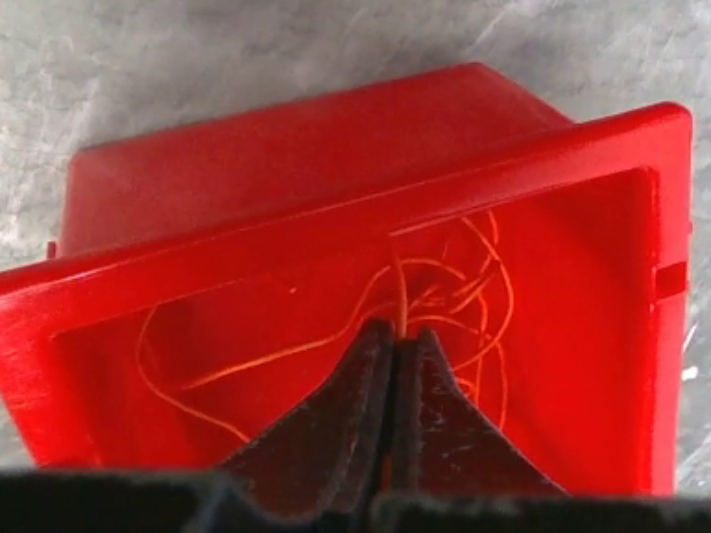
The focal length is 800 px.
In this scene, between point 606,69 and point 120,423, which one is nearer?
point 120,423

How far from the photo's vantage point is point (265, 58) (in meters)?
0.189

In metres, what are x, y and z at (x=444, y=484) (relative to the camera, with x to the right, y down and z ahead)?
(0.009, 0.021, 0.078)

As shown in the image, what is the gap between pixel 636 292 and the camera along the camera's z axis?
153 millimetres

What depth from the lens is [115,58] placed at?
7.10 inches

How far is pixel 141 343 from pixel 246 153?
0.060 meters

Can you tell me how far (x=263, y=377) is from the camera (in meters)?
0.222

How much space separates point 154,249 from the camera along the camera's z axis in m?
0.120

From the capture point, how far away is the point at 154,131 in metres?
0.190

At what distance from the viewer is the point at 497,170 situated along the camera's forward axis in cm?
12.8

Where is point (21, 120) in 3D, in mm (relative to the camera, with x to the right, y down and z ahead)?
(-73, -32, 182)

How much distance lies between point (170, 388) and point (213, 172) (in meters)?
0.075

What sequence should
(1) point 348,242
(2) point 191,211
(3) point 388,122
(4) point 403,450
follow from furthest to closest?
(3) point 388,122
(2) point 191,211
(1) point 348,242
(4) point 403,450

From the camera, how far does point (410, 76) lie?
7.85 inches

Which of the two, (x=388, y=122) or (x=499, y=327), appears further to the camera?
(x=499, y=327)

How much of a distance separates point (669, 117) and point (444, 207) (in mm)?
43

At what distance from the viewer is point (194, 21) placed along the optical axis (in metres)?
0.181

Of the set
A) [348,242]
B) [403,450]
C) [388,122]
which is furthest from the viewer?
[388,122]

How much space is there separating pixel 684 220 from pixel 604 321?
0.113 ft

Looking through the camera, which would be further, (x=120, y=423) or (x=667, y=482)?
(x=667, y=482)

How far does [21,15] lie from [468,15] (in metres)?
0.101

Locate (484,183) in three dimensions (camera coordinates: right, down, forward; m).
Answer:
(0.021, -0.013, 0.128)
